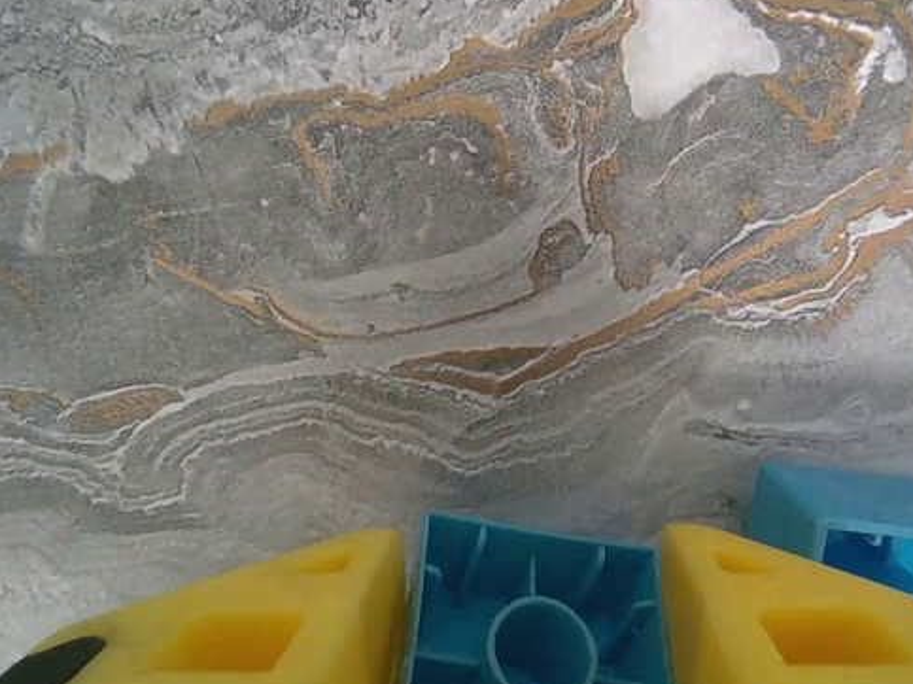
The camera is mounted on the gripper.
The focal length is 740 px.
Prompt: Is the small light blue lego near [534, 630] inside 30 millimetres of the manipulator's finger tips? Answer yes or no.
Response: Yes.

